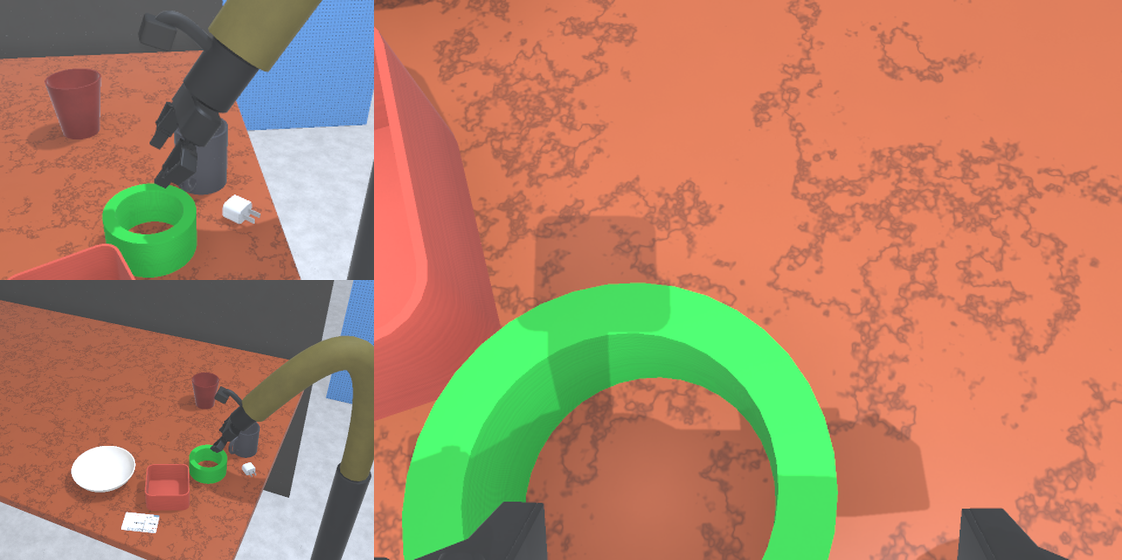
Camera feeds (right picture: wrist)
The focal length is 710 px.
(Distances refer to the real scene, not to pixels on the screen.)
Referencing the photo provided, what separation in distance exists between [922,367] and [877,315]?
2.2 cm

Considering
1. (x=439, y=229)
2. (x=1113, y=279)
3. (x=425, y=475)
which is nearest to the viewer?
(x=425, y=475)

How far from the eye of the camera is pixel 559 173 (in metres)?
0.258

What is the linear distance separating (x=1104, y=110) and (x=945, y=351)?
0.376 ft

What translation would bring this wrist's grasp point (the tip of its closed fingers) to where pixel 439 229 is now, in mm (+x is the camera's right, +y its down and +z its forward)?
(-90, -61, 78)

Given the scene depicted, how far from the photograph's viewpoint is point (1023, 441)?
0.219 metres

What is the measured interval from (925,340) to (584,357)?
10.9cm

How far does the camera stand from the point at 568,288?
0.241 m

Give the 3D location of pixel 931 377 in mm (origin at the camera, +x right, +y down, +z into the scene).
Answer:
(59, 31, 227)

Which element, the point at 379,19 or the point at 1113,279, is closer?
the point at 1113,279

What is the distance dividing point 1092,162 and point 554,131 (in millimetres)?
196

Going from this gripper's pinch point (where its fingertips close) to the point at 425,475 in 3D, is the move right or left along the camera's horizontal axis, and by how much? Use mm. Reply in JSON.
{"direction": "left", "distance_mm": 79}

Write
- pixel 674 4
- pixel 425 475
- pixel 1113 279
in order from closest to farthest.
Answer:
1. pixel 425 475
2. pixel 1113 279
3. pixel 674 4

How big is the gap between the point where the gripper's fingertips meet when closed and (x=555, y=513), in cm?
10.7

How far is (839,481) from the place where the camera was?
0.216m

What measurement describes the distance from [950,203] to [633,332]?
0.128 meters

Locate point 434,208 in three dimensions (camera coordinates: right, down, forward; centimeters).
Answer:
(-9.1, -2.1, 20.7)

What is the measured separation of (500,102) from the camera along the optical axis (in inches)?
10.62

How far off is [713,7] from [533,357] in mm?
170

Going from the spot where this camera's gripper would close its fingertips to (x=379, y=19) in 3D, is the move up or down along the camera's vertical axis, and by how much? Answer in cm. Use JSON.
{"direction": "up", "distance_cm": 15.2}

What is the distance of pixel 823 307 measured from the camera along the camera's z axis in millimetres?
236

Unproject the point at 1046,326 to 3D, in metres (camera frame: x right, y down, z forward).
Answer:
(0.098, 0.015, 0.232)

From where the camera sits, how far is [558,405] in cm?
21.3

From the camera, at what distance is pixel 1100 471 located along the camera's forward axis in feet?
0.705

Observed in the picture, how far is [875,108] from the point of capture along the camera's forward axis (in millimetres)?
265

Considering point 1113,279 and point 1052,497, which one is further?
point 1113,279
